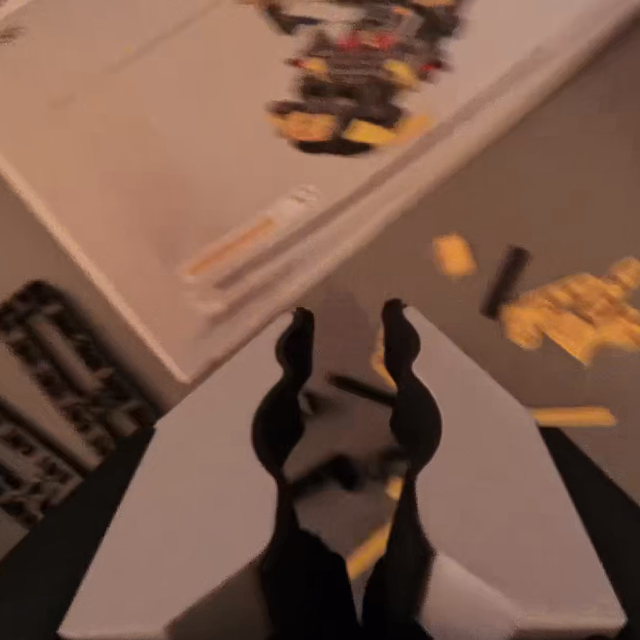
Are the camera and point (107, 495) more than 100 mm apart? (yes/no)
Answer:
no
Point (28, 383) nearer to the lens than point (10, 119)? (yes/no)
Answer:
yes
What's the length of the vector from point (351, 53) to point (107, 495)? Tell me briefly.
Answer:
Just about 209 mm.
